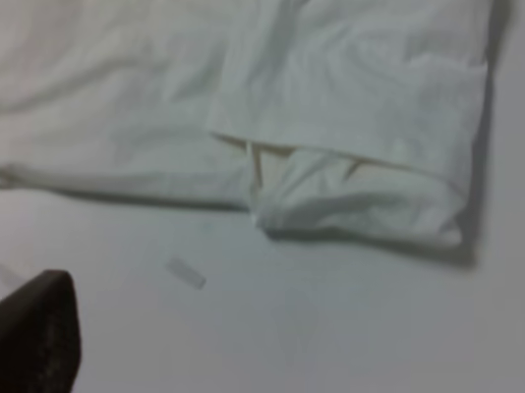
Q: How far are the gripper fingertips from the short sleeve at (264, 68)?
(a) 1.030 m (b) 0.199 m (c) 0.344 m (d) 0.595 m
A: (c)
